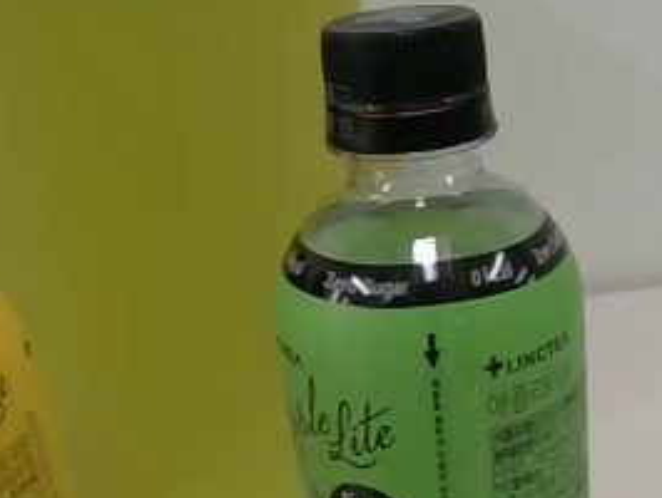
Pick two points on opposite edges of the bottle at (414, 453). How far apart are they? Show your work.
Physical span: about 5.8 cm
Edges: (297, 456), (585, 450)
Apparent span = sqrt((585 - 297)^2 + (456 - 450)^2) = 288 px
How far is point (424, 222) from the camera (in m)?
0.17
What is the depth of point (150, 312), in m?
0.33
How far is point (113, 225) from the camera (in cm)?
30.7
